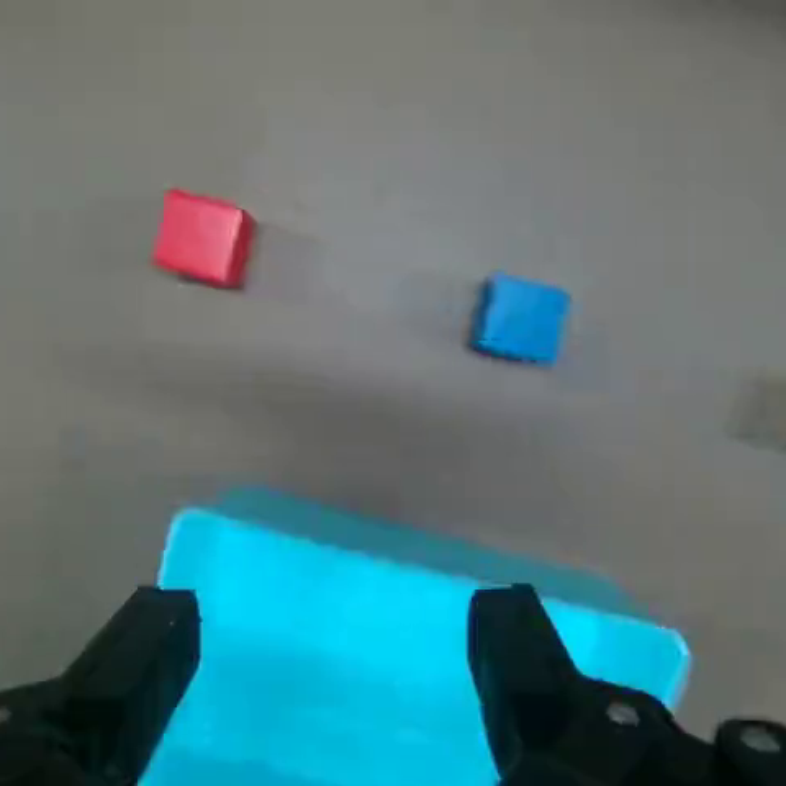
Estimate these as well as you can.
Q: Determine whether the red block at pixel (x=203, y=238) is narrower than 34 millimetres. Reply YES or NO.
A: NO
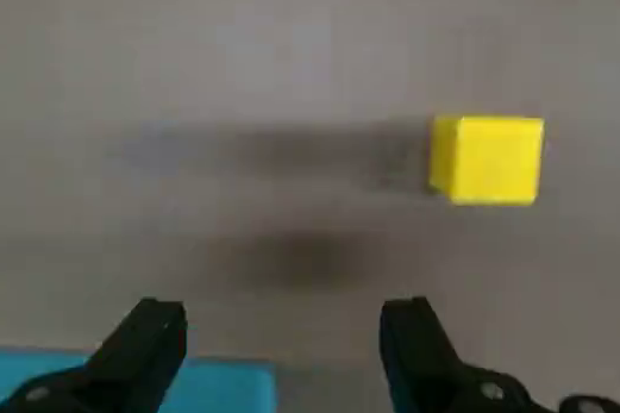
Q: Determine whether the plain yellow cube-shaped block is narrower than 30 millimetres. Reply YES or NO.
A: NO
